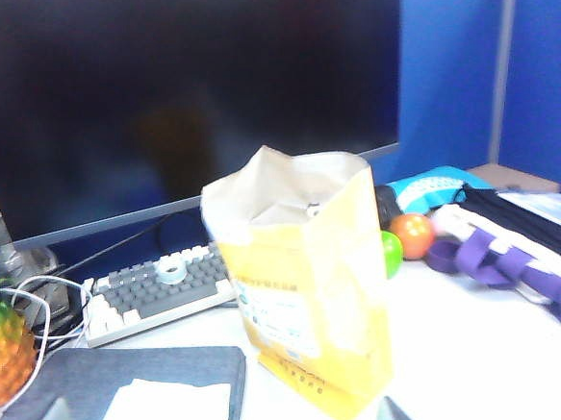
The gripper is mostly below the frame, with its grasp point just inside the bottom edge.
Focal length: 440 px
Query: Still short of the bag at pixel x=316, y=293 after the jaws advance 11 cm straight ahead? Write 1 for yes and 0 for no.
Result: 1
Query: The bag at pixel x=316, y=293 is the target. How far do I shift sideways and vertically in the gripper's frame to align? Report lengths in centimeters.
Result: You'd move 5.4 cm to the right and 15.2 cm down.
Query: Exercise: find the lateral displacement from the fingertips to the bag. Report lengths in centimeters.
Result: My estimate is 5.4 cm to the right.
